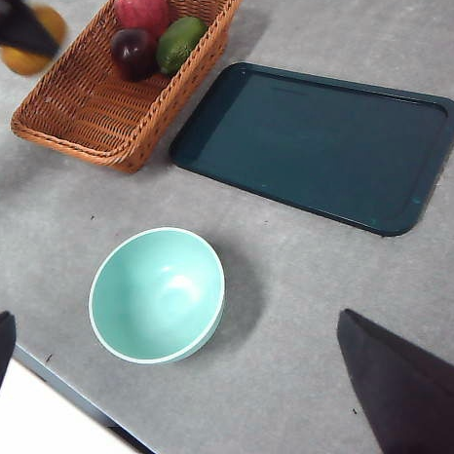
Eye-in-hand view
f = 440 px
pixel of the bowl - (157, 294)
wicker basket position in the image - (101, 114)
